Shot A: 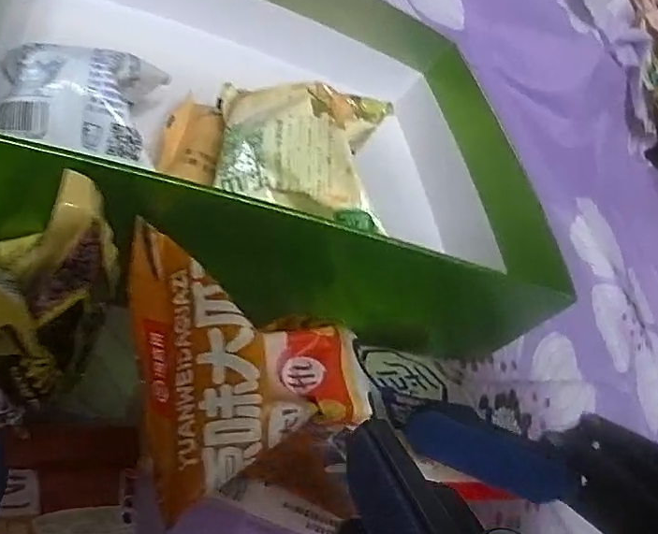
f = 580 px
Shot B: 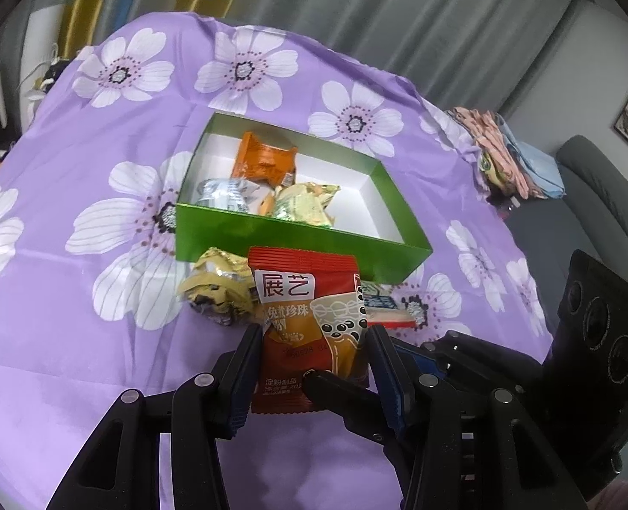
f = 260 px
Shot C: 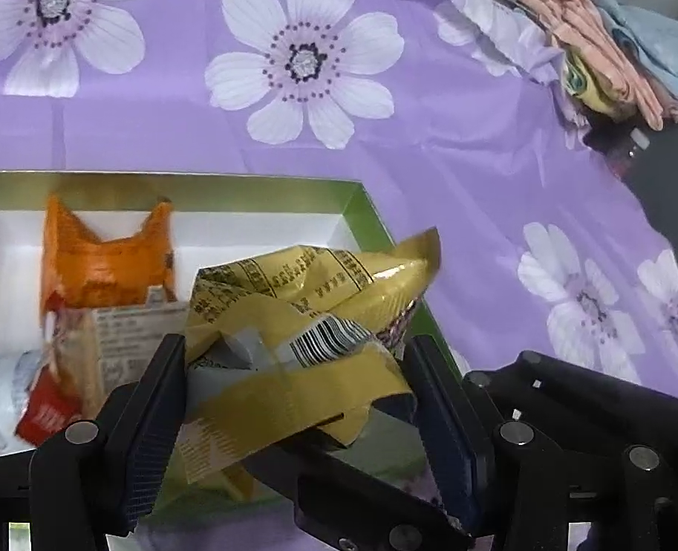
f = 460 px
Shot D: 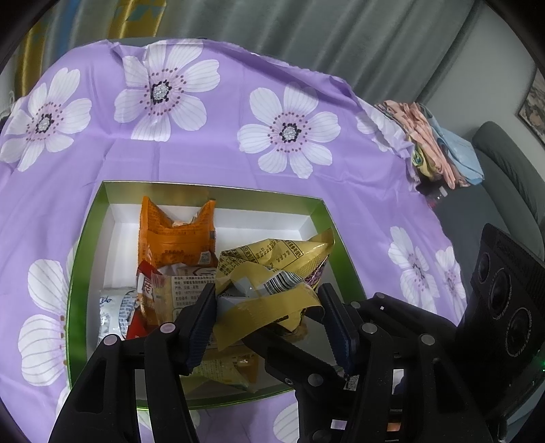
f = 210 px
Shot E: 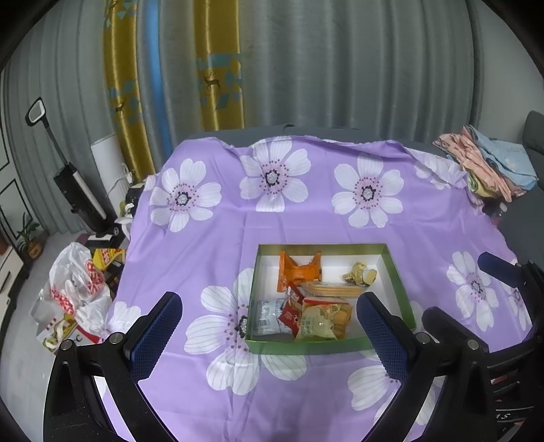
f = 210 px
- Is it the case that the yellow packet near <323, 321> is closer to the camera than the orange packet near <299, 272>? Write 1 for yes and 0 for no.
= 1
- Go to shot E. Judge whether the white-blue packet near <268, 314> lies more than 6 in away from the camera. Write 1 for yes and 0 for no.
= 1
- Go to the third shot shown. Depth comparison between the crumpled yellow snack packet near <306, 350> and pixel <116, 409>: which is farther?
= crumpled yellow snack packet near <306, 350>
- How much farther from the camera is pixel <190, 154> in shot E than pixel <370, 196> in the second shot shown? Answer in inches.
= 7.3
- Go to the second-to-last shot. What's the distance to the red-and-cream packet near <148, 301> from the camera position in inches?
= 5.1
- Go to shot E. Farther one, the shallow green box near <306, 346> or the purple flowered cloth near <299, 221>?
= purple flowered cloth
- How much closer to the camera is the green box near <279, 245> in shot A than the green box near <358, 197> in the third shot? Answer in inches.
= 5.9
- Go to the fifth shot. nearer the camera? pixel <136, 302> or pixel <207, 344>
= pixel <207, 344>
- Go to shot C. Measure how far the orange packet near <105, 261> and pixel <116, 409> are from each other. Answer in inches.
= 6.7
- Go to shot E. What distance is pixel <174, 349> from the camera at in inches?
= 11.9
